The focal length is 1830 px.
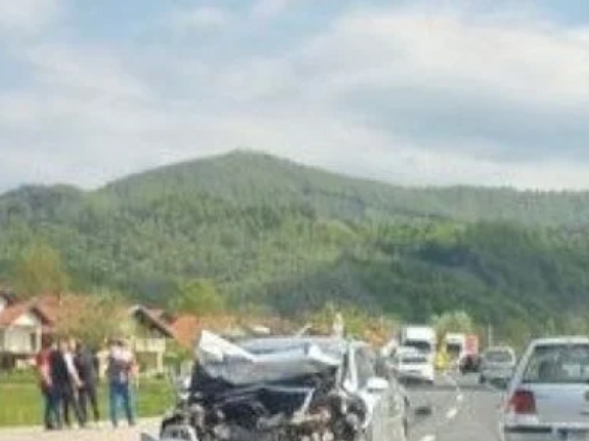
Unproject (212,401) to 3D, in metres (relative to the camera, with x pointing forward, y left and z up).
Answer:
(18.76, 0.83, -1.85)

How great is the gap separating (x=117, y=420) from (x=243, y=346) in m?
17.2

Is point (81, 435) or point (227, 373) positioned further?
point (81, 435)

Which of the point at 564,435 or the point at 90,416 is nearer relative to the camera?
the point at 564,435

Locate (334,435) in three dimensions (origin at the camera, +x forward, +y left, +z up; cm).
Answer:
(1827, -40, -215)

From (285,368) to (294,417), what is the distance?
0.82 metres

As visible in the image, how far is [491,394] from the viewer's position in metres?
63.8

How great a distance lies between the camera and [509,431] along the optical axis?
1966 cm

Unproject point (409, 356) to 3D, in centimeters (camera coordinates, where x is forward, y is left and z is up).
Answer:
(7482, -470, -559)

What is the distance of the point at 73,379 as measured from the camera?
112 ft

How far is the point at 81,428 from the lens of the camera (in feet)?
115

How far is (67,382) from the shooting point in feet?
112

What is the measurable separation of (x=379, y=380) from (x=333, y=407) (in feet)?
5.49

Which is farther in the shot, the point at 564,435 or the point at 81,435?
the point at 81,435

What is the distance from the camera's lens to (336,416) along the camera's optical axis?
18450 mm

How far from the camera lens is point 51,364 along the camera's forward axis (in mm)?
33420

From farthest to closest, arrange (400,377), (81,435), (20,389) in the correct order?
1. (20,389)
2. (81,435)
3. (400,377)

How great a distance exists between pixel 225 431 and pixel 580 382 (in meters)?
4.03

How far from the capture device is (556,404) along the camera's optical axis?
1944 centimetres

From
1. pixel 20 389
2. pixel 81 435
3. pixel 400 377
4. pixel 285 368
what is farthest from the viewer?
pixel 20 389

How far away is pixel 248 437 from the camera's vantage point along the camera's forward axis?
18240 millimetres

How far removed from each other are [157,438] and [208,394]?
0.77 meters

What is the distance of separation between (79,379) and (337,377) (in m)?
16.5
